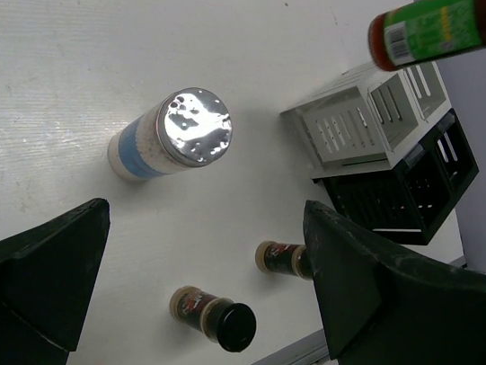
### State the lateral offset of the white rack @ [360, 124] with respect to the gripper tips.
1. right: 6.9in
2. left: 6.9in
1

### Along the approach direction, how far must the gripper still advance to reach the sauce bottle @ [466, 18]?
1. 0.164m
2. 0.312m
1

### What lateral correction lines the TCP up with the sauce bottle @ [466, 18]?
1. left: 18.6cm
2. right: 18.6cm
2

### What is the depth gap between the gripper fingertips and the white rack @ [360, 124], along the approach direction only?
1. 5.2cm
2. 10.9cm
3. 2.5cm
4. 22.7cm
4

